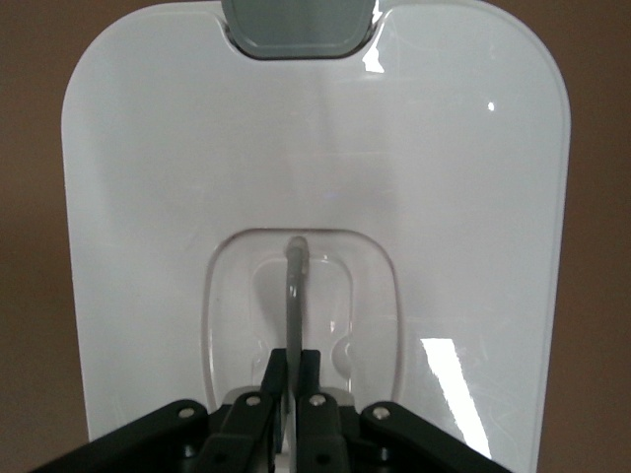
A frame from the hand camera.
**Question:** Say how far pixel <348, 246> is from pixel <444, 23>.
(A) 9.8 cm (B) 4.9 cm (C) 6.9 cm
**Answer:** A

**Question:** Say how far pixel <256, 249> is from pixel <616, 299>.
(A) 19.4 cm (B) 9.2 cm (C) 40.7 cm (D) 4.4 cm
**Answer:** C

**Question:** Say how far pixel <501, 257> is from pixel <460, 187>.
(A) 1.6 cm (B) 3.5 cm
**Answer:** B

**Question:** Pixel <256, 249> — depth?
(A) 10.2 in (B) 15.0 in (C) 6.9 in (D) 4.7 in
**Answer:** C

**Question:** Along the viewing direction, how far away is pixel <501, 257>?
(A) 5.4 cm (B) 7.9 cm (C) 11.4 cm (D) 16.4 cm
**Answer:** D

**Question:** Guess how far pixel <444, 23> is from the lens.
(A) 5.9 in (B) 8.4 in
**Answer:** A

